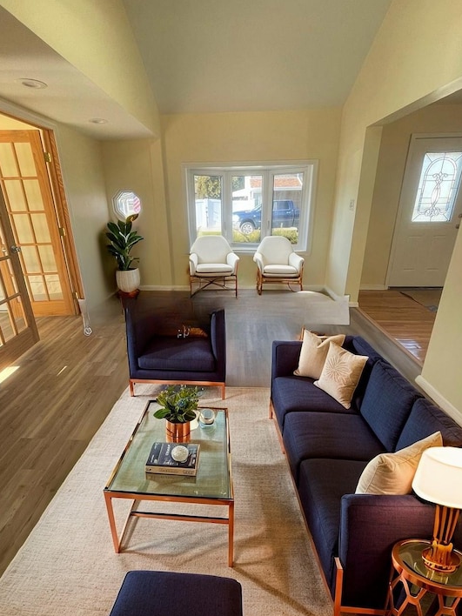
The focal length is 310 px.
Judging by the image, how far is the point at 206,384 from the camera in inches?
94.8

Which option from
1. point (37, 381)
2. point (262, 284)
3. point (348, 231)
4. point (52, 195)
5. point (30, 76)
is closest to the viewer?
point (30, 76)

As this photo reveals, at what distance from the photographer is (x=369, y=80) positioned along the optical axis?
148 inches

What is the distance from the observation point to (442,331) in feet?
8.18

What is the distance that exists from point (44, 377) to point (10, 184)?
2495 millimetres

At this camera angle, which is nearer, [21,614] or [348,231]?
[21,614]

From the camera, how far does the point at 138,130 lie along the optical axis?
4.16 m

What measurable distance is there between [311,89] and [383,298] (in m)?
3.14

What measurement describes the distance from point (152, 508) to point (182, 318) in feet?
4.92

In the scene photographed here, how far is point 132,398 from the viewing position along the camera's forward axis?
246 cm

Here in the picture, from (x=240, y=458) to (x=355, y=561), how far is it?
0.94m

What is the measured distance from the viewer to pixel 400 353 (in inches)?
128

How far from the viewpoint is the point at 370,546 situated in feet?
3.37

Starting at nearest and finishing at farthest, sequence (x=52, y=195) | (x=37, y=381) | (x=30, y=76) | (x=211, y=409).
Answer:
(x=211, y=409), (x=30, y=76), (x=37, y=381), (x=52, y=195)

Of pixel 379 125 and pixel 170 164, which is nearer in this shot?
pixel 379 125

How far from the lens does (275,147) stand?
15.9ft

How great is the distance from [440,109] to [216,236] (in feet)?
12.0

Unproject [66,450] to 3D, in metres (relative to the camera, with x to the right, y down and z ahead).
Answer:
(-1.09, 0.94, 1.94)

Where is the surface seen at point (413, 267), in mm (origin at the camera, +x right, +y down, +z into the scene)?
(2992, -658, 5234)

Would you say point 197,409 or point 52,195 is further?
point 52,195

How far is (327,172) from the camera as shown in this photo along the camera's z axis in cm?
495

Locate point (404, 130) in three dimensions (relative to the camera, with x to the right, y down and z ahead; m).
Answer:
(2.49, -2.57, 4.64)

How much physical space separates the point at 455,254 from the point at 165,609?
2.75 m
